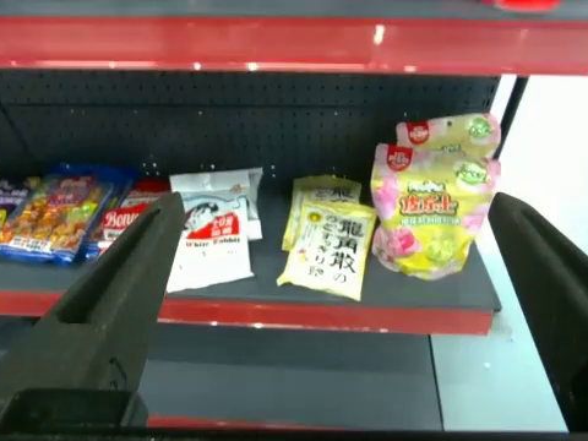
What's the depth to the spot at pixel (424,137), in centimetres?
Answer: About 61.0 cm.
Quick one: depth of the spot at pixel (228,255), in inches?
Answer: It's roughly 26.1 in from the lens.
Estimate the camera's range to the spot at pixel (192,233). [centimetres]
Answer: Roughly 67.7 cm from the viewpoint.
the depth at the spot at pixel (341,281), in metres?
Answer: 0.626 m.
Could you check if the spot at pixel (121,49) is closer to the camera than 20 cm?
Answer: no
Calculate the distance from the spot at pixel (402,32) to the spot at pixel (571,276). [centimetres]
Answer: Best guess: 28.1 cm.
